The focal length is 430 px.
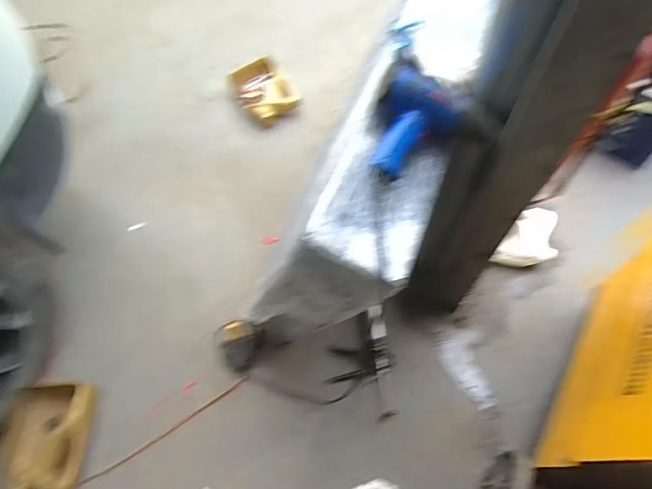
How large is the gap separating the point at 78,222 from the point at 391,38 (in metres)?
1.086

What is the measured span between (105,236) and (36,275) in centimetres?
24.1

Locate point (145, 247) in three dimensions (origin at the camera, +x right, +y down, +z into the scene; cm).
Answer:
(-60.9, 0.9, 145.1)

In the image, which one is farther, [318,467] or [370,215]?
[318,467]

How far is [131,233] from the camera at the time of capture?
1.455 meters

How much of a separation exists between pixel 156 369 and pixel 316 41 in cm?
155.0

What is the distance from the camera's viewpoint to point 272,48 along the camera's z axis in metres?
2.018

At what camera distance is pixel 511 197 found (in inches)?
31.88

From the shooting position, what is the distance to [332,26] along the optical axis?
79.42 inches

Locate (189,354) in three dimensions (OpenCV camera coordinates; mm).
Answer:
(-419, 339, 1315)

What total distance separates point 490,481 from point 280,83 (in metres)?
1.605

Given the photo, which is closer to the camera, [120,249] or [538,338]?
[538,338]

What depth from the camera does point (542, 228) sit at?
53.49 inches

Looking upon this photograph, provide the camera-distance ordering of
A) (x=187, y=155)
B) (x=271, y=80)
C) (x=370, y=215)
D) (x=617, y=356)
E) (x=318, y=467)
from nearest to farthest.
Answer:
(x=370, y=215), (x=617, y=356), (x=318, y=467), (x=187, y=155), (x=271, y=80)

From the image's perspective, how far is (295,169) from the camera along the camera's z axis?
166.2 cm

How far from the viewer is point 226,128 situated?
1.770 meters

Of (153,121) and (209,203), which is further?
(153,121)

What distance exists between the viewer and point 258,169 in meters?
1.659

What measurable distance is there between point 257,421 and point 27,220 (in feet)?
2.765

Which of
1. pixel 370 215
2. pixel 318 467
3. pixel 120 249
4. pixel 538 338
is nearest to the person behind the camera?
pixel 370 215

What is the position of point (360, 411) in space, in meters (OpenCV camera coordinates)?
(0.100, 0.476, 1.214)

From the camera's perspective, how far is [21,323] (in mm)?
1188

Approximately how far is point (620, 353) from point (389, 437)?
2.031 ft
